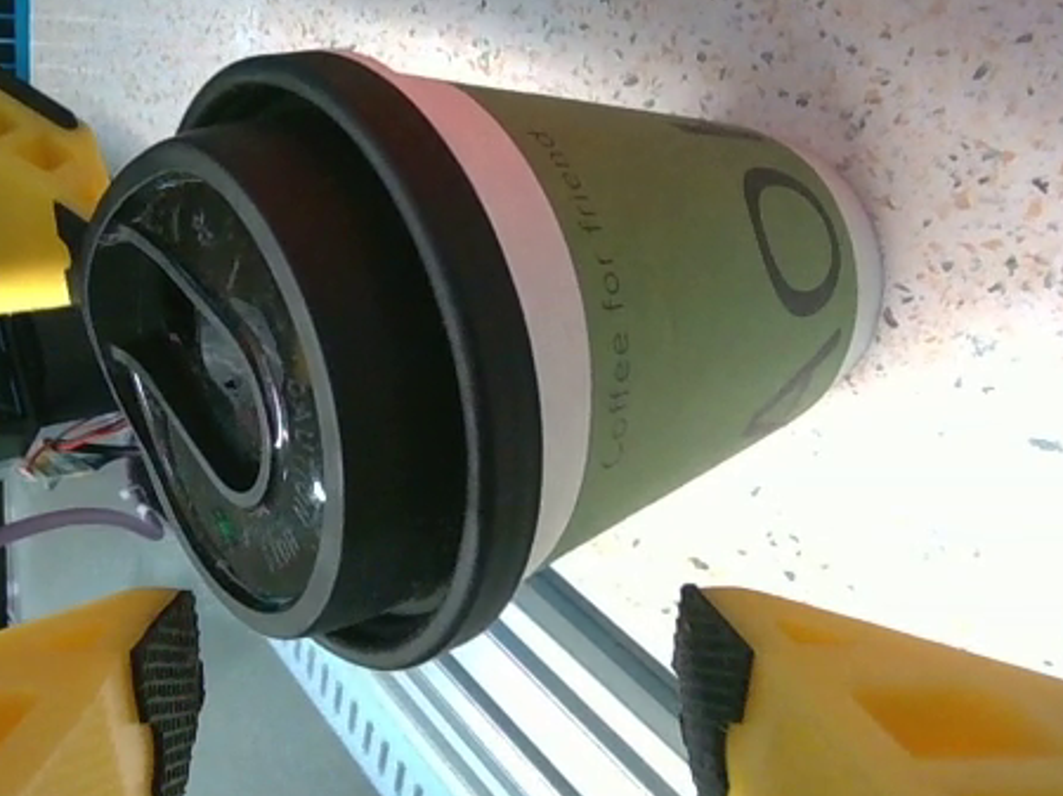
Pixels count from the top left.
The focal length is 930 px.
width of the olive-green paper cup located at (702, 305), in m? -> 0.077 m
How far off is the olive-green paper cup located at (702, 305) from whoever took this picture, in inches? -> 5.2 in
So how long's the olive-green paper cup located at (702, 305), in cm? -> 10.9 cm
